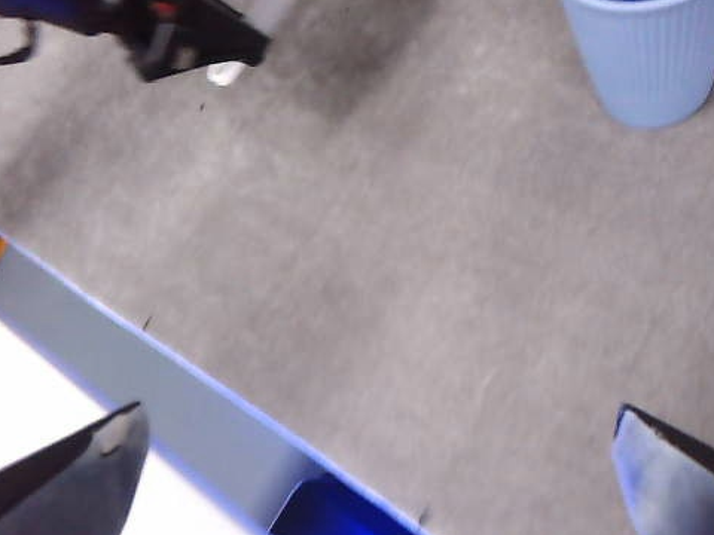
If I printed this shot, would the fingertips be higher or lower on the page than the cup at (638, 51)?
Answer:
lower
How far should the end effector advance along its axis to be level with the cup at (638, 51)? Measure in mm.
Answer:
approximately 180 millimeters
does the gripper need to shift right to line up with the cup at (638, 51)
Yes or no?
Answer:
yes
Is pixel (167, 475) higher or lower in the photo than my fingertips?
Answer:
lower
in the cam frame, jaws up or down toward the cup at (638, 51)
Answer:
up
